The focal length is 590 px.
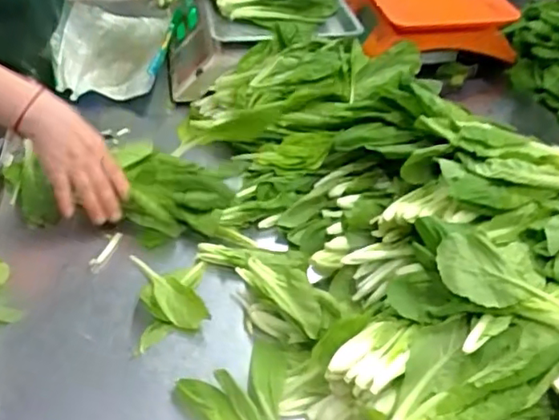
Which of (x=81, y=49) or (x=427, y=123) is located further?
(x=81, y=49)

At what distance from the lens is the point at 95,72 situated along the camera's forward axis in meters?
0.966

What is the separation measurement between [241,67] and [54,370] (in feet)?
1.659

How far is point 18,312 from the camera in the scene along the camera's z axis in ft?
2.064

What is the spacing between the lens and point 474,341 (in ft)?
1.524

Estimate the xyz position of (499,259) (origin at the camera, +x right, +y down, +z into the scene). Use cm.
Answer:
(18.2, 4.1, 49.0)

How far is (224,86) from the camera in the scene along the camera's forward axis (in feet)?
2.926

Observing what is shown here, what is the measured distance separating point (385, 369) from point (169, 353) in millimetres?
239

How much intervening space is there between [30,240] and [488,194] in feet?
1.742

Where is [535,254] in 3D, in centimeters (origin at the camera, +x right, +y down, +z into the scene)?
(22.4, 3.9, 51.6)

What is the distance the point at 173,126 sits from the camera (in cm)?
93.6

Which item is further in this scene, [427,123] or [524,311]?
[427,123]

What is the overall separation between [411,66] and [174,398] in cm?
54.7

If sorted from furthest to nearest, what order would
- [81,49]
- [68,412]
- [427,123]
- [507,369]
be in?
[81,49] > [427,123] > [68,412] > [507,369]

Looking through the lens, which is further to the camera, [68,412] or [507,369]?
[68,412]

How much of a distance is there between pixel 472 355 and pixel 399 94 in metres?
0.368

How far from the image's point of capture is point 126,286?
67.4 cm

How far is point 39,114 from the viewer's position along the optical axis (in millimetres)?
698

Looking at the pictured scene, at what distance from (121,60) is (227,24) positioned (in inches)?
8.33

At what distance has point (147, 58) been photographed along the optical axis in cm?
94.0

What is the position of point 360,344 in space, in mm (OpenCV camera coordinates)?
(71, 118, 521)

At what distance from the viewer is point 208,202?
74.0 centimetres

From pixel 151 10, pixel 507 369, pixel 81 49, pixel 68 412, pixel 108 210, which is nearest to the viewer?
pixel 507 369
